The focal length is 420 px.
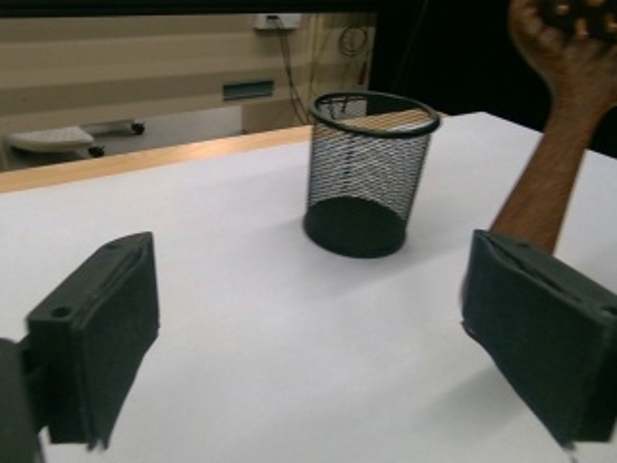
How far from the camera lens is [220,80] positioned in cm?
147.6

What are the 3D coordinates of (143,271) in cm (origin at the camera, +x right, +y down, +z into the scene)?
(-3.5, 0.8, 8.6)

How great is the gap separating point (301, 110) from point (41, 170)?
1.388m

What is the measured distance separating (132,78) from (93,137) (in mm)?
771

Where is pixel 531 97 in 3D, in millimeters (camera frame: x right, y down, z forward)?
(555, -337, 1102)

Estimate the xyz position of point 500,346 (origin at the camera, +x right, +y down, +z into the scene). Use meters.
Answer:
(0.039, 0.024, 0.090)

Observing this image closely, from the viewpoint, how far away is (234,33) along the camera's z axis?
1.404 metres

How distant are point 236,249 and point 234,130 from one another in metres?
1.964

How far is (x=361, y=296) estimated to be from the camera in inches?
10.92

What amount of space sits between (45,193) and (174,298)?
0.188m

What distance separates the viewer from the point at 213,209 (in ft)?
1.157

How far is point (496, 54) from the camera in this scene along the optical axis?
1.195m

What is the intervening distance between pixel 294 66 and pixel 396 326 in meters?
1.500

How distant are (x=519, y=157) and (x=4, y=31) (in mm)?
1272

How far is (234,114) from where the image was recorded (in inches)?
84.13

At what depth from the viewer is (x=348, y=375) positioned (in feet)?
0.731

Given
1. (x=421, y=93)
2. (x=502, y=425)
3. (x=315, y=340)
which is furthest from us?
(x=421, y=93)

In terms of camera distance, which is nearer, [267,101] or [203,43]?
[203,43]

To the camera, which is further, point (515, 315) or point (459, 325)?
point (459, 325)

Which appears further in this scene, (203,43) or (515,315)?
(203,43)

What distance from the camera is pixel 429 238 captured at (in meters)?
0.344

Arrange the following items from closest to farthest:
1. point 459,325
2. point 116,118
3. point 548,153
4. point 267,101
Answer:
1. point 548,153
2. point 459,325
3. point 116,118
4. point 267,101

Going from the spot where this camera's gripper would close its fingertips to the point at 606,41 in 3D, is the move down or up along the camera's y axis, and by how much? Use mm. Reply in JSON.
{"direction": "up", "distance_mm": 83}

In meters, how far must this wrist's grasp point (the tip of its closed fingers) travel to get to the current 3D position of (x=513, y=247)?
0.050

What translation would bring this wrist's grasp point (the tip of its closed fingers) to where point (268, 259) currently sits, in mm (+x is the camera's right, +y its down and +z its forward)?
(-28, 13, 187)

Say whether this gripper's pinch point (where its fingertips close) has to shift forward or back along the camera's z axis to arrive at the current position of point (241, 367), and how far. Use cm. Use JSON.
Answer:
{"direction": "forward", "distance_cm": 10.5}

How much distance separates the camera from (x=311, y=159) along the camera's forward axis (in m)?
0.304
